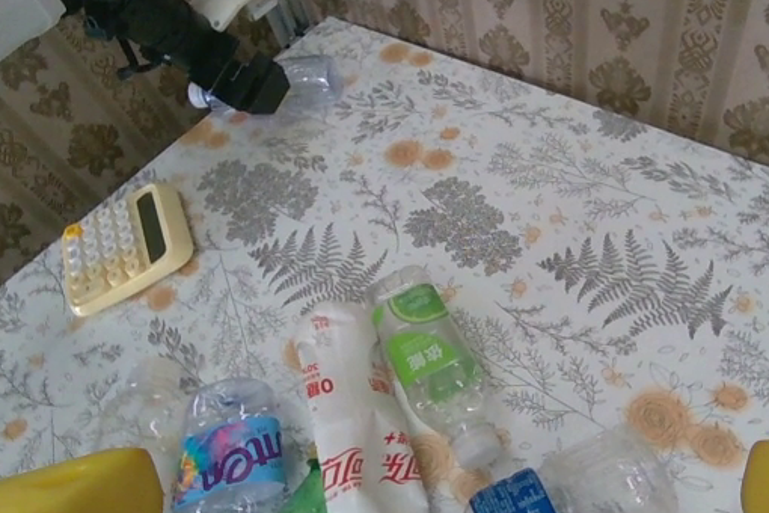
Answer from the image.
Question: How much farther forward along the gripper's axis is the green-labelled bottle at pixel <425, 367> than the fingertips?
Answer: 28 cm

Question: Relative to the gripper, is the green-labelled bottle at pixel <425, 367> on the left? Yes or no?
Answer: yes

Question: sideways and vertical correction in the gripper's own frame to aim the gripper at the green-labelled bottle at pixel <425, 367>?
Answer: left by 1 cm, then down by 19 cm

